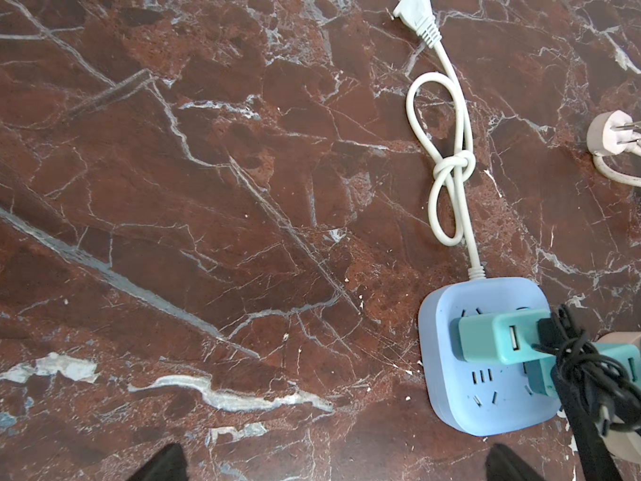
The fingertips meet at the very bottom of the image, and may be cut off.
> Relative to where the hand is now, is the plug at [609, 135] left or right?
right
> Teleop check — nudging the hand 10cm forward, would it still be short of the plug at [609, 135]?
yes
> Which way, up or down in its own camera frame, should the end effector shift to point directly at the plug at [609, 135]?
up
